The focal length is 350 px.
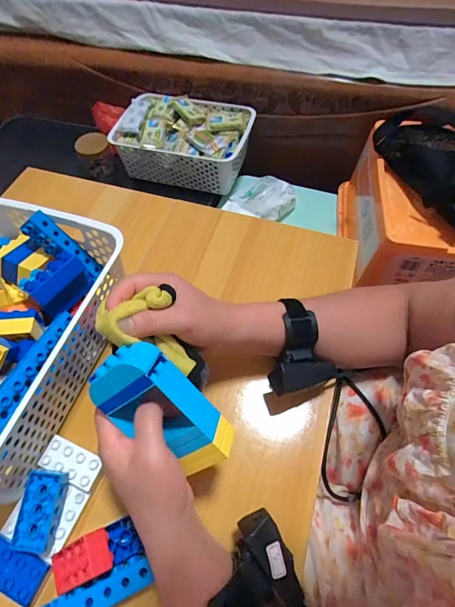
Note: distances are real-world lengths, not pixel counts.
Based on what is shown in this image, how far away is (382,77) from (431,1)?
188 millimetres

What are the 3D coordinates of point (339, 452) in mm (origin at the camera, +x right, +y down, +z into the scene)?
(133, 178, 422)

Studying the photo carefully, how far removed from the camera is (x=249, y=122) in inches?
31.87

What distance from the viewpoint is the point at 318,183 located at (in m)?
1.061

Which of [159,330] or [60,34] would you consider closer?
[159,330]

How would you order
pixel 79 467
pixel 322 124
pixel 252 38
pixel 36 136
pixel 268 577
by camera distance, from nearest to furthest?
pixel 268 577, pixel 79 467, pixel 252 38, pixel 322 124, pixel 36 136

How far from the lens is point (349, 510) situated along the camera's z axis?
39.9cm

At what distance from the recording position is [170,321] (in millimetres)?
308

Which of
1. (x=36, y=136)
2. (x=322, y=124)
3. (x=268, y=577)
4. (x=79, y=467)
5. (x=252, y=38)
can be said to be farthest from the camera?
(x=36, y=136)

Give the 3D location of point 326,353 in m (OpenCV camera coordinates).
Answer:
(0.109, 0.056, 0.390)

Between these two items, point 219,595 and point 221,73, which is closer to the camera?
point 219,595

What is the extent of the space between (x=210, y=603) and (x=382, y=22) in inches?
40.74

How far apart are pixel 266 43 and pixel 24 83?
0.711m

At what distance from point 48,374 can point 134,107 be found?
749 mm

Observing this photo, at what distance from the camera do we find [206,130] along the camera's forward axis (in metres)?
0.789

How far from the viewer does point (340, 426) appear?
42.1 centimetres

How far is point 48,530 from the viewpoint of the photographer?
1.056ft

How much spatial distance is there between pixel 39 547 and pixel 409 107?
101.6 cm

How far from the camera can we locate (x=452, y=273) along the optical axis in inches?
22.95

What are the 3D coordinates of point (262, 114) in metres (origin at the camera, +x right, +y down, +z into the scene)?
(0.087, -0.478, 0.872)

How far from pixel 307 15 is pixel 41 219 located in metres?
0.762

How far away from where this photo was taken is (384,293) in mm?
409

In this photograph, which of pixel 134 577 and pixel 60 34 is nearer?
pixel 134 577
